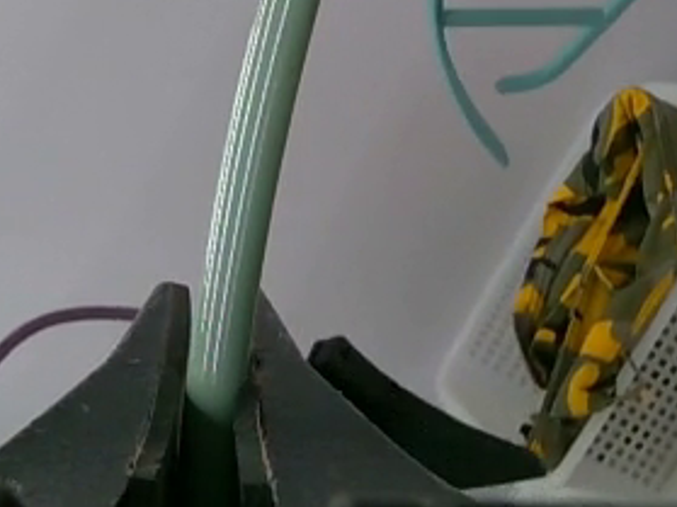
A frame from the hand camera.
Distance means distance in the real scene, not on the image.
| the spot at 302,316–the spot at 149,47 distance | 30.0 cm |
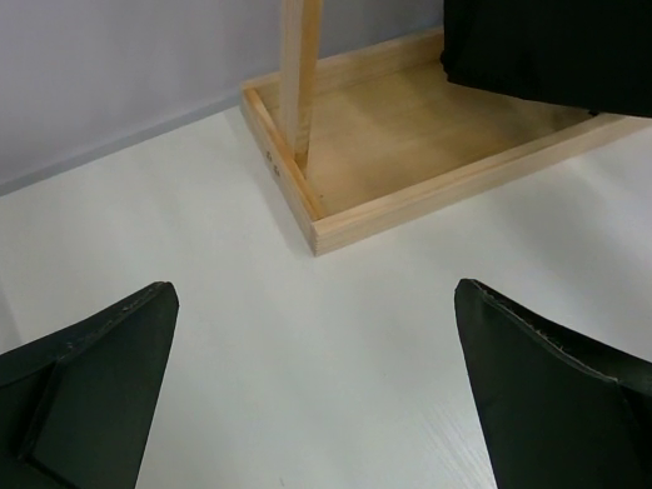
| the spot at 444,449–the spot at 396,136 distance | 37.0 cm |
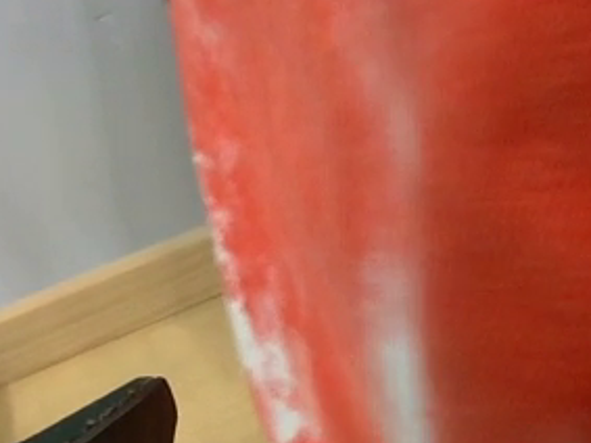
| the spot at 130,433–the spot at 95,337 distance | 42.4 cm |
